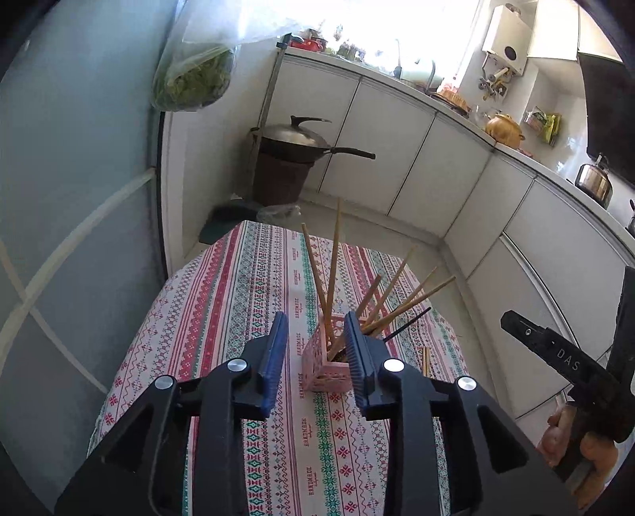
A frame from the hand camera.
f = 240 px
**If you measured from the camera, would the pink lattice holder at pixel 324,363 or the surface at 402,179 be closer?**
The pink lattice holder at pixel 324,363

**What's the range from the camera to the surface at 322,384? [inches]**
11.9 inches

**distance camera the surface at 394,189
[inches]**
48.6 inches

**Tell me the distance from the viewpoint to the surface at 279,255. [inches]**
20.4 inches

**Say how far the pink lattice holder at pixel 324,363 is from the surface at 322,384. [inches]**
2.8 inches

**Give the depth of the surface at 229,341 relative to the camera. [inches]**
13.3 inches

